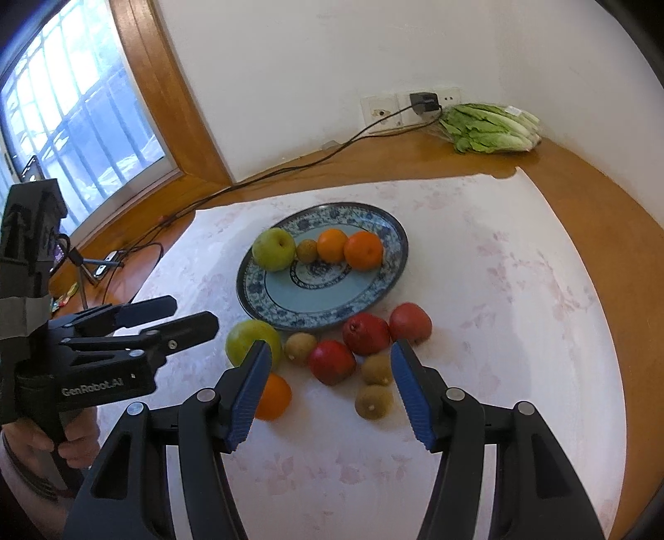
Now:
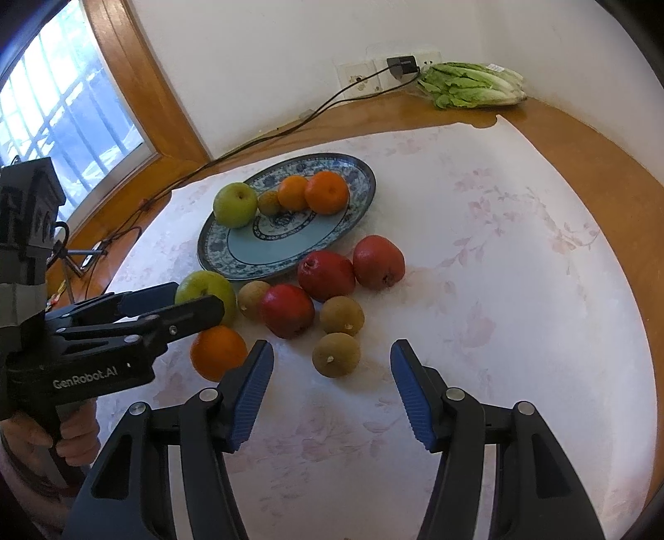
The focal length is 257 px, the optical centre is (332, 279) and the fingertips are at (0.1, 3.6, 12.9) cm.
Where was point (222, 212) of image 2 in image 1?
[263, 258]
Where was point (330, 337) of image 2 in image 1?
[370, 388]
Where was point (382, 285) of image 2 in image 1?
[412, 345]
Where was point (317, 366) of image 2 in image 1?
[357, 411]
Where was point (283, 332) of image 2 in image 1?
[329, 381]
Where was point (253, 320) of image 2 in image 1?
[299, 368]
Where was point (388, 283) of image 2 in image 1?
[417, 343]
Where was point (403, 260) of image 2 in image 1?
[431, 325]
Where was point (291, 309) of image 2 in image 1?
[337, 363]
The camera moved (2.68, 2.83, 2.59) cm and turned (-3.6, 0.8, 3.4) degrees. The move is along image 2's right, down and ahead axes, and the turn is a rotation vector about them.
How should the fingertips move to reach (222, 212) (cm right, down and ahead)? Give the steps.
In image 1: (263, 258)
Lens distortion: too large to triangulate
Depth ≈ 21.1 cm
Right of the camera ≈ -9.9 cm
Down from the camera ≈ -6.0 cm
Offset = (right, down, depth) - fingertips = (-9.9, -6.0, 21.1) - (0.1, 3.6, 12.9) = (-10.0, -9.6, 8.2) cm
Would closing now pinch that exact spot? no
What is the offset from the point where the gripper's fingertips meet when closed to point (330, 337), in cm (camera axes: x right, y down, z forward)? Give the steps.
In image 1: (370, 388)
Lens distortion: too large to triangulate
Depth ≈ 12.4 cm
Right of the camera = (x - centre x) * depth / focal length = (330 - 332) * 12.4 / 257 = -0.1 cm
Down from the camera = (y - centre y) * depth / focal length = (337 - 279) * 12.4 / 257 = 2.8 cm
Offset = (right, down, depth) - fingertips = (-0.1, 2.8, 12.4) - (0.1, 3.6, 12.9) = (-0.2, -0.8, -0.5) cm
Would closing now pinch that exact spot? yes
